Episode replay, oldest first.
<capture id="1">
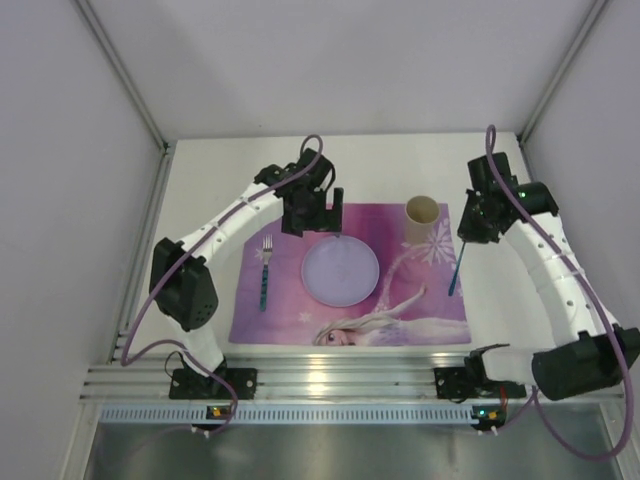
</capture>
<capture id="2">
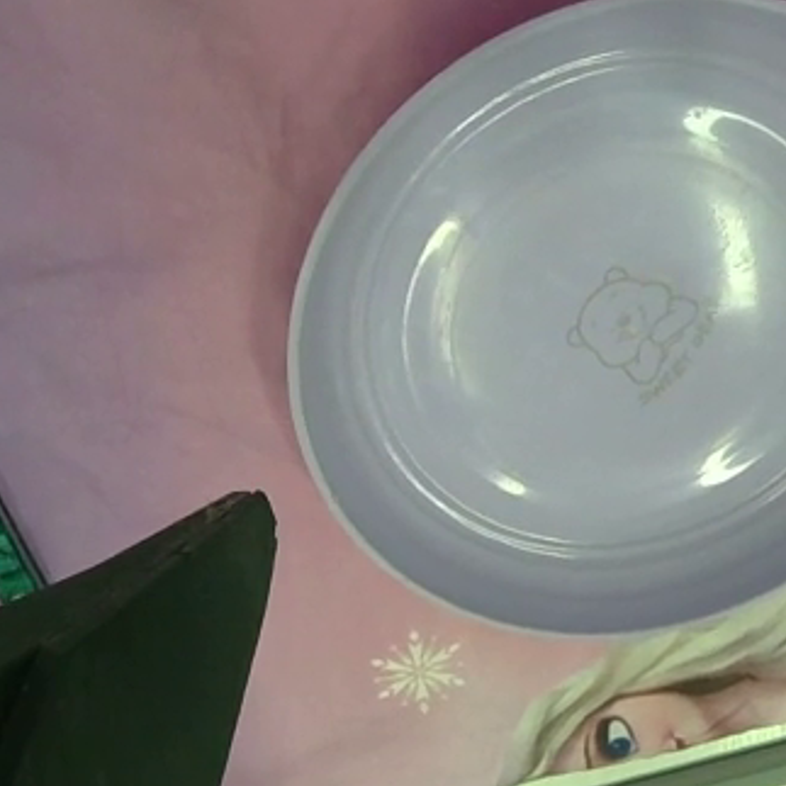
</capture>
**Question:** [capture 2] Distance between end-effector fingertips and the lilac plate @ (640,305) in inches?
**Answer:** About 5.6 in.

